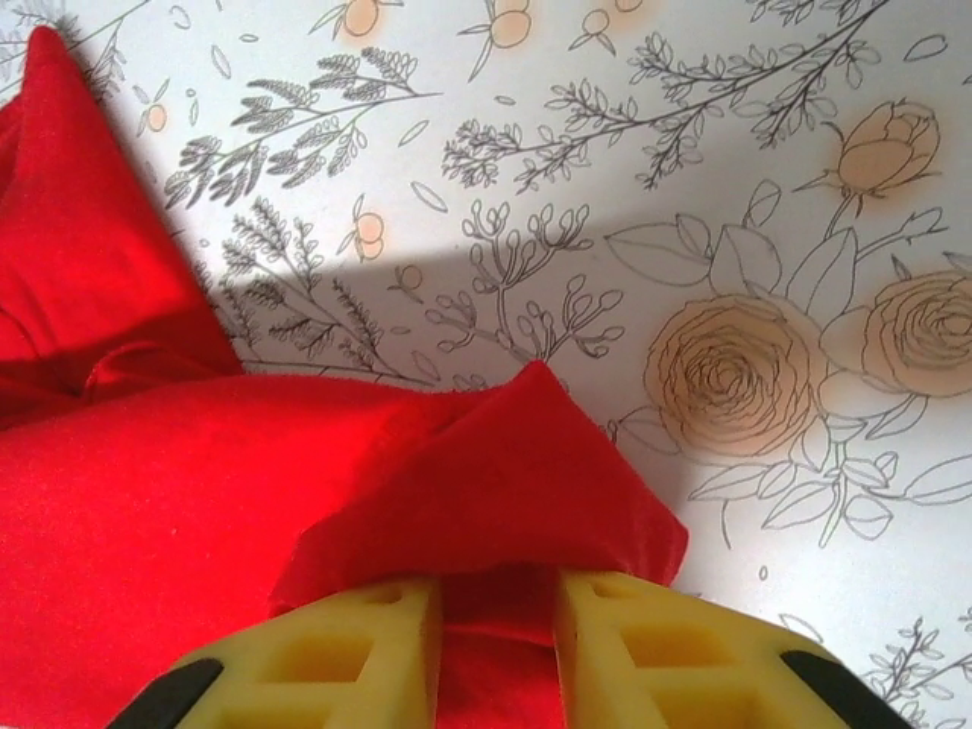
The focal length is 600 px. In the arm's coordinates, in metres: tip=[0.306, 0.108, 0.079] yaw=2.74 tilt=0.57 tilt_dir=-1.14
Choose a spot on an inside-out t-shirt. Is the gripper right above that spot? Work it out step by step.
Inside-out t-shirt: pixel (228, 488)
Where the gripper would land: (498, 590)
Gap right in the image: about -0.084 m
Gap up in the image: about 0.003 m
Image right, in the arm's axes = (cos(yaw), sin(yaw)) = (cos(2.74), sin(2.74)) = (-0.920, 0.391)
Image up, in the arm's axes = (-sin(yaw), cos(yaw)) = (-0.391, -0.920)
Move = gap right * image right + gap up * image up = -0.084 * (-0.920, 0.391) + 0.003 * (-0.391, -0.920) = (0.076, -0.036) m
New position = tip + move = (0.306, 0.108) + (0.076, -0.036) = (0.382, 0.072) m
Length of the move = sqrt(0.076^2 + (-0.036)^2) = 0.084 m
Lined up (within 0.02 m)? 0.084 >= 0.02, so no
